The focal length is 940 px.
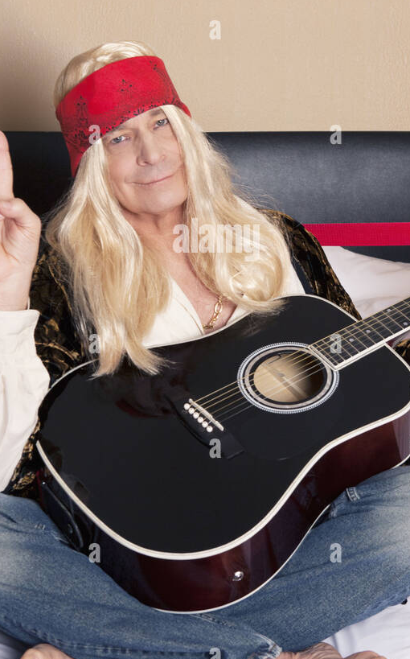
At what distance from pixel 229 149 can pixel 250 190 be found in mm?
116

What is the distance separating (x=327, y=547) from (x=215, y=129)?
132 centimetres

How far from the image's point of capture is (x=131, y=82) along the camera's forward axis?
1653mm

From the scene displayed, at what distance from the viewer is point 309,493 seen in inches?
51.2

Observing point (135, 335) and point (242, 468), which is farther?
point (135, 335)

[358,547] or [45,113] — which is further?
[45,113]

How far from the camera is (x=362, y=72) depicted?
2390 mm

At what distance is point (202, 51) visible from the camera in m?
2.36

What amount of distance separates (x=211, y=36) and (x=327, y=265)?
0.87 m

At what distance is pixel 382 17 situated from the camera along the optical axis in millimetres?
2366

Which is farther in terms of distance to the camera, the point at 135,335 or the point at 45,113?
the point at 45,113

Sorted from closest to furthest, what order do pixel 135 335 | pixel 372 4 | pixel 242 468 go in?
pixel 242 468 < pixel 135 335 < pixel 372 4

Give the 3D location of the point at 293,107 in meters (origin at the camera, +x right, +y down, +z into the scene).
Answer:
(0.23, -0.57, 2.40)

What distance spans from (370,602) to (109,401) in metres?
0.47

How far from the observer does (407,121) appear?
2.42 meters

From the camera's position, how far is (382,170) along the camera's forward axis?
7.78 feet

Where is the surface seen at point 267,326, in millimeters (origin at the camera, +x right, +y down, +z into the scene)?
(103, -6, 1547)

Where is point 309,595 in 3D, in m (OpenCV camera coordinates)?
(0.15, 0.38, 1.36)

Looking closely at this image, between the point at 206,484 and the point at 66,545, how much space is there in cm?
24

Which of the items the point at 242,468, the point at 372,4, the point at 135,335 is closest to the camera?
the point at 242,468

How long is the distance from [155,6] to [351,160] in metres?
0.63

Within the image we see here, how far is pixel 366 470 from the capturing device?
137 centimetres

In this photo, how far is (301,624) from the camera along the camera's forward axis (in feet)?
4.41
